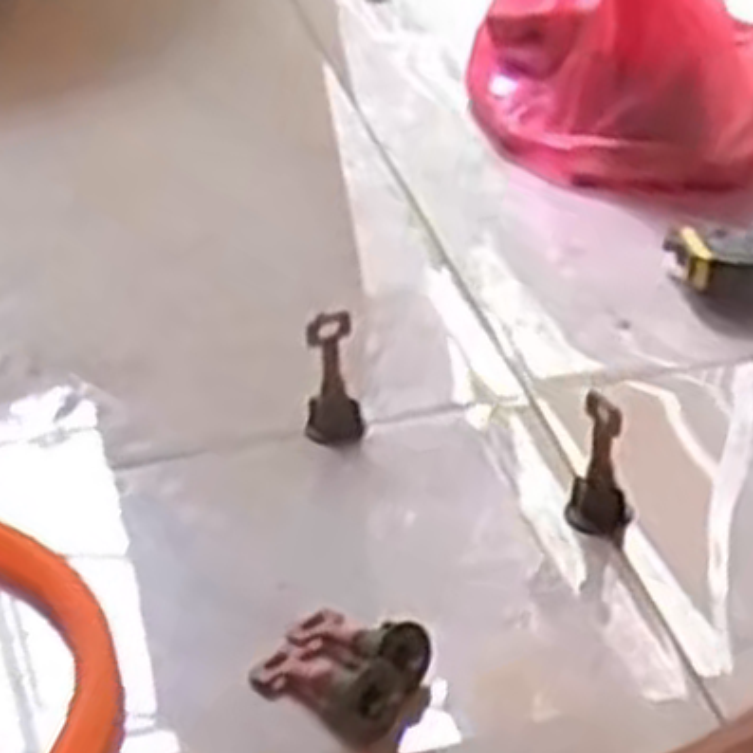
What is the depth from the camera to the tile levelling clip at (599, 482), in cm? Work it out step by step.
Edges: (613, 403), (589, 536)
Physical span across the line of sight ~ 6.7 cm
Span in pixels = sqrt((613 - 589)**2 + (536 - 403)**2) = 135 px
Focal length ~ 1510 px
Depth = focal length * physical span / span in pixels = 1510 * 6.7 / 135 = 74.9 cm
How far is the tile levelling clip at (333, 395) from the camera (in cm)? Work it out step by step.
Edges: (334, 311), (334, 447)
Physical span across the line of sight ~ 7.3 cm
Span in pixels = 447 - 311 = 136 px
Depth = focal length * physical span / span in pixels = 1510 * 7.3 / 136 = 81.1 cm
